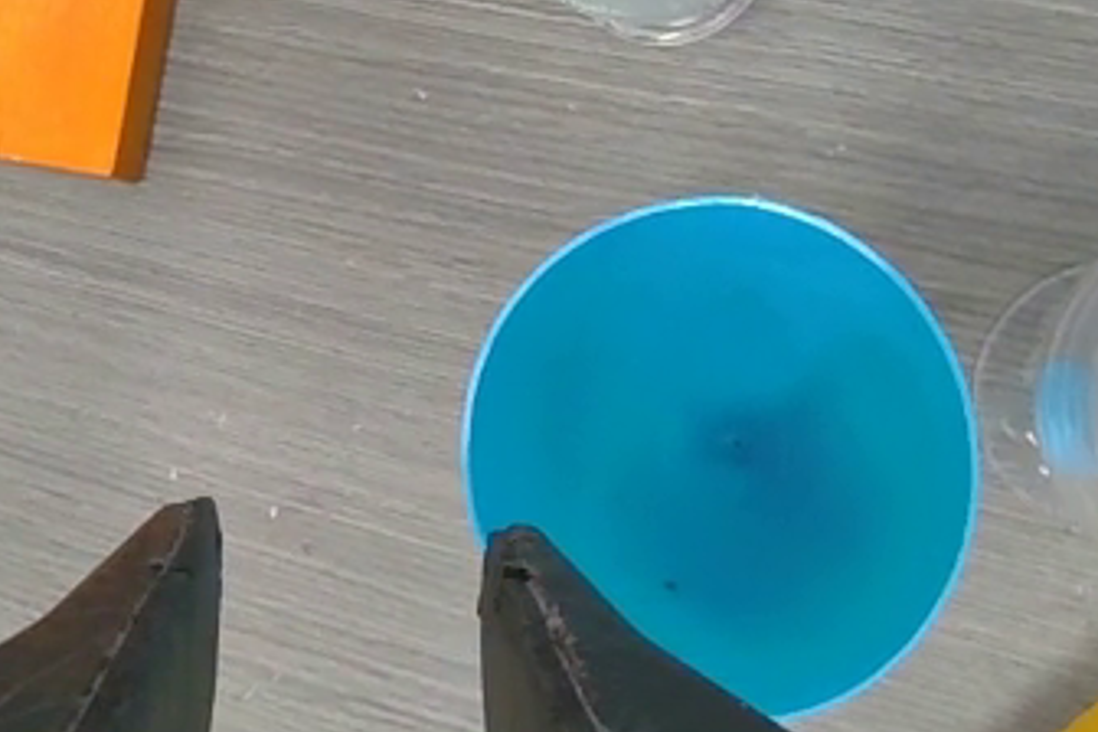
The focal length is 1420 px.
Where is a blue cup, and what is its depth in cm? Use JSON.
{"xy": [723, 429], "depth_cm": 29.4}
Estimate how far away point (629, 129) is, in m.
0.395
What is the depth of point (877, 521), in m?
0.248
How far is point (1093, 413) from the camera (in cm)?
21.0
